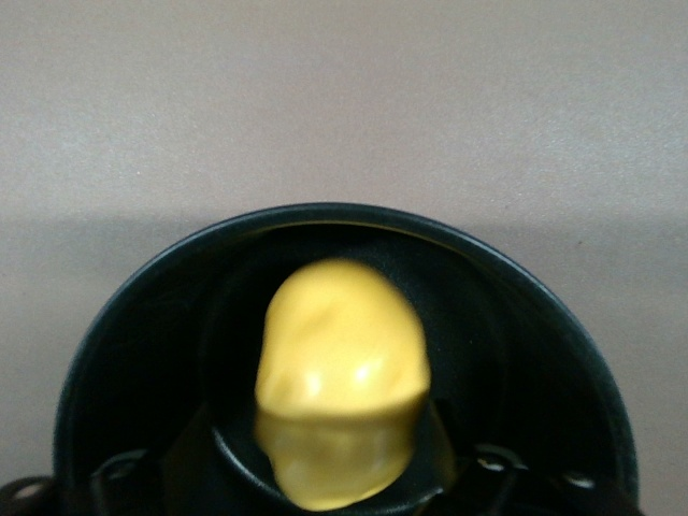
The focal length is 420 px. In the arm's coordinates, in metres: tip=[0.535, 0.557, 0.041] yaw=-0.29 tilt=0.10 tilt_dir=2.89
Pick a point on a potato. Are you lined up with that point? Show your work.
Potato: pixel (342, 367)
Going straight down, the gripper lands at: (319, 411)
Offset right in the picture ≈ 0.013 m
Offset up in the picture ≈ 0.030 m
Picture right, in the arm's axes = (cos(yaw), sin(yaw)) = (cos(-0.29), sin(-0.29)) = (0.958, -0.286)
Picture up, in the arm's axes = (-sin(yaw), cos(yaw)) = (0.286, 0.958)
Move = offset right · picture right + offset up · picture up = 0.013 · (0.958, -0.286) + 0.030 · (0.286, 0.958) = (0.021, 0.025) m
Goal = tip + move = (0.535, 0.557) + (0.021, 0.025) = (0.556, 0.582) m
Length of the move = √(0.021² + 0.025²) = 0.033 m
Lined up (within 0.02 m)? 0.033 ≥ 0.02, so no
